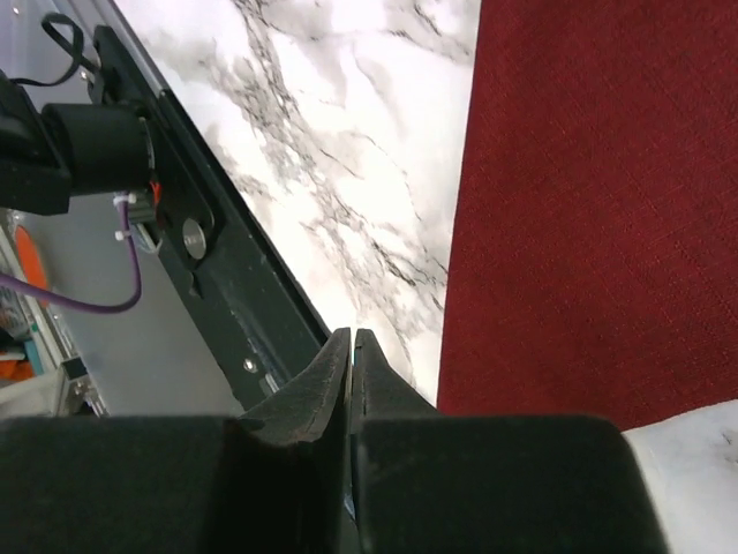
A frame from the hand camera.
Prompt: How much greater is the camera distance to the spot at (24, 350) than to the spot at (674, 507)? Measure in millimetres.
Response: 1601 millimeters.

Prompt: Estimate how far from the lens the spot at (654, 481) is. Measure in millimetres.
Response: 163 millimeters.

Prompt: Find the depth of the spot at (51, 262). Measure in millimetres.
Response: 633 millimeters.

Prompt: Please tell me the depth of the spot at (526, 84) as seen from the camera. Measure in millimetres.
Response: 154 millimeters.

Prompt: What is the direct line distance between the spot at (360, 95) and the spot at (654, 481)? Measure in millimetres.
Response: 197 millimeters.

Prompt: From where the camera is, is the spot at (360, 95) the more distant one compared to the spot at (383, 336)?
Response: No.

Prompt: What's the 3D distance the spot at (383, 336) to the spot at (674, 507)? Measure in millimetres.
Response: 138 millimeters.

